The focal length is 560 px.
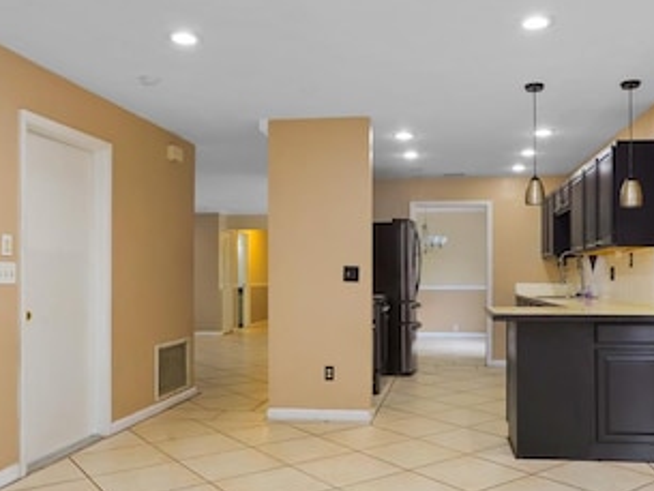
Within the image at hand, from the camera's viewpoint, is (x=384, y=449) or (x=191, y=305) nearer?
(x=384, y=449)

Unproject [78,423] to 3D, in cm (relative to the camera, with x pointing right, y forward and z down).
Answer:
(-174, 406, 127)

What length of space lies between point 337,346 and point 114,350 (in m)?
1.68

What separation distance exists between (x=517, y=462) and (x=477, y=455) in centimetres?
27

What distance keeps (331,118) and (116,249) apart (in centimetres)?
194

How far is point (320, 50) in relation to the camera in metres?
3.26

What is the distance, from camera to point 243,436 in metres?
4.08

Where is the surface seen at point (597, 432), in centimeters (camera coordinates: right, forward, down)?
(172, 333, 119)

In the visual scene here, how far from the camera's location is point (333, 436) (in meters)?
4.03

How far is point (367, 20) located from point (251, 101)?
61.7 inches

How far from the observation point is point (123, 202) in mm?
4459

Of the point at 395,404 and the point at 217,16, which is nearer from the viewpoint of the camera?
the point at 217,16

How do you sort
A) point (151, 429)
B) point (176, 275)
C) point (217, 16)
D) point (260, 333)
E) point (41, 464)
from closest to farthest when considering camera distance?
point (217, 16), point (41, 464), point (151, 429), point (176, 275), point (260, 333)

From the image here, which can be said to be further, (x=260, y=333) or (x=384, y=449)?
(x=260, y=333)

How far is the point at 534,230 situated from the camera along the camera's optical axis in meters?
7.13

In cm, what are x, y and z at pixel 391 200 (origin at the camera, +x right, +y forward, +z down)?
(90, 751, -59)

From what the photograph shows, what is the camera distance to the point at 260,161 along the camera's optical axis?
654 centimetres

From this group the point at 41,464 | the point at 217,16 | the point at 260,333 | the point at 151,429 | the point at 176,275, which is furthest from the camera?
the point at 260,333

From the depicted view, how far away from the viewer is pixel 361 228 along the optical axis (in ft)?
14.6

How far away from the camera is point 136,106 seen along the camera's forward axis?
4.42 metres

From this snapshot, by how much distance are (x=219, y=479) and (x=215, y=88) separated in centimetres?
253

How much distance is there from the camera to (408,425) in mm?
4292

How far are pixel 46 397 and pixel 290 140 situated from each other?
8.40ft
